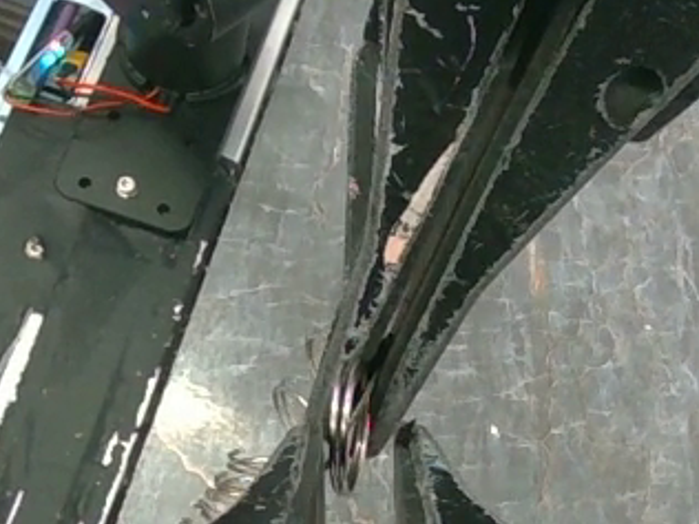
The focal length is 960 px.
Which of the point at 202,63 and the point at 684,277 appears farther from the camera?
the point at 684,277

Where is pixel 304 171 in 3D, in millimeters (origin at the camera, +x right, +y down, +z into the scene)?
(-23, -47, 507)

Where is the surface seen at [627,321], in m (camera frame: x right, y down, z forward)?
(0.148, 0.032, 0.507)

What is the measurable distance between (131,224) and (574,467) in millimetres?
250

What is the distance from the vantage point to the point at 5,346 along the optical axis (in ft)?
1.452

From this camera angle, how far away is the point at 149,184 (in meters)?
0.479

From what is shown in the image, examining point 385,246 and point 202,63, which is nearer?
point 385,246

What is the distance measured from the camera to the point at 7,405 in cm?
43.3

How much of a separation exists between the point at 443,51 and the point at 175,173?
36.5 cm

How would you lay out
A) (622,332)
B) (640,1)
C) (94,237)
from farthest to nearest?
1. (622,332)
2. (94,237)
3. (640,1)

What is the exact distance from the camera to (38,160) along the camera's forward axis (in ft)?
1.571

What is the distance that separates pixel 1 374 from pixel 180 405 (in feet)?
0.269

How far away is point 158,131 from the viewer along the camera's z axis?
490 millimetres

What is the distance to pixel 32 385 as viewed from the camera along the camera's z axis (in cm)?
43.9

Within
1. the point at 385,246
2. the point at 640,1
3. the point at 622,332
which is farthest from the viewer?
the point at 622,332

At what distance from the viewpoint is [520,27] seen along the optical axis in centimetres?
12.9

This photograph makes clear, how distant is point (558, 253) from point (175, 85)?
217 mm

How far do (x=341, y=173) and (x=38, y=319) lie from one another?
171 mm

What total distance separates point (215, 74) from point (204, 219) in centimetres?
7.2

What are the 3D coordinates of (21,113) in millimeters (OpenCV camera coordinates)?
(-163, -73, 486)

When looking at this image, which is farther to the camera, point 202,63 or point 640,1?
point 202,63

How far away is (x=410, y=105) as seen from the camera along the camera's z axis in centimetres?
13.8

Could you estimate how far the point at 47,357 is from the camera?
44.5 centimetres
